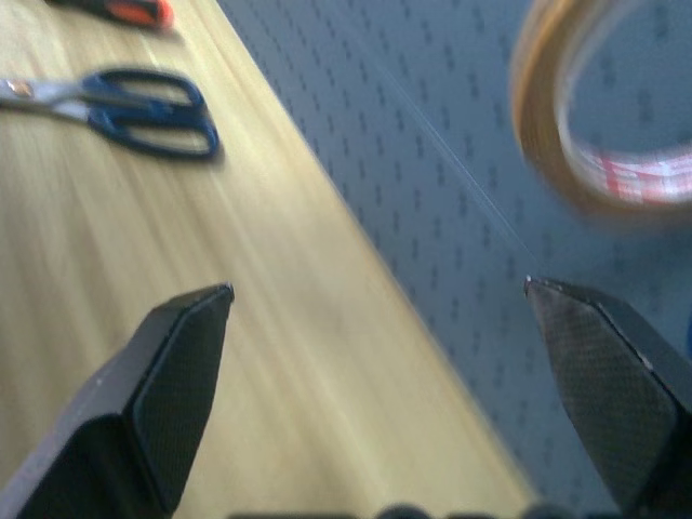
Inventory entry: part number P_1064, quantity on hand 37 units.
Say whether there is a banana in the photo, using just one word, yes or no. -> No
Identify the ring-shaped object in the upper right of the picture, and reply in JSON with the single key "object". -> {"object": "roll of tape"}
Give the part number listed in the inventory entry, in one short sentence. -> The part number is P_1064.
At what distance from the camera does the scissors seen at (142, 106) appear? Answer in a sentence. -> From the look of it, the scissors seen at (142, 106) are 0.276 meters from the camera.
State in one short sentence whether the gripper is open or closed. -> The gripper is open.
quick check: point (369, 186) or point (594, 273) closer to cam? Answer in a sentence. -> Comparing point (369, 186) and point (594, 273), the smaller distance from the camera belongs to point (594, 273).
For this image, determine the depth of point (106, 243). Answer in a sentence. -> The scene depth at point (106, 243) is 0.218 meters.
dist the scissors seen at (142, 106) to point (102, 117)? Answer in a sentence. -> In the real scene, the scissors seen at (142, 106) and point (102, 117) are separated by 0.028 meters, point to point.
